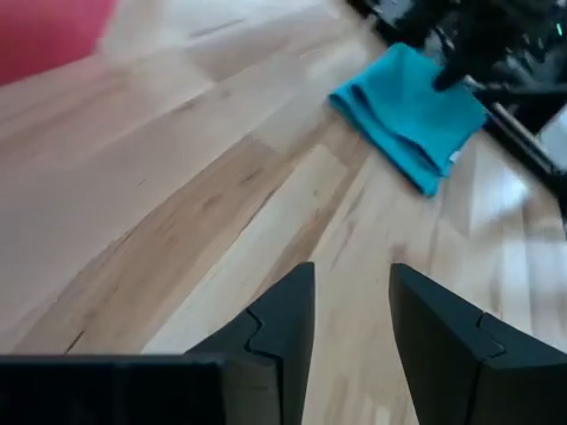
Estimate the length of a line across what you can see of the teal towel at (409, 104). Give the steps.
Physical span ~ 13.8 cm
Endpoints: (369, 65), (457, 152)
Apparent span = sqrt((457 - 369)**2 + (152 - 65)**2) = 124 px
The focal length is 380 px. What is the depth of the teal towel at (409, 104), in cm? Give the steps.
Distance = focal length * physical span / apparent span = 380 * 13.8 / 124 = 42.3 cm
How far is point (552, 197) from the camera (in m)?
0.632
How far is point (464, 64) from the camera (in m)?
0.413
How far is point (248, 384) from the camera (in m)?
0.041
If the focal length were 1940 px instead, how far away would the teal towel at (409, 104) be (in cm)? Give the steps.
Distance = focal length * physical span / apparent span = 1940 * 13.8 / 124 = 215.9 cm
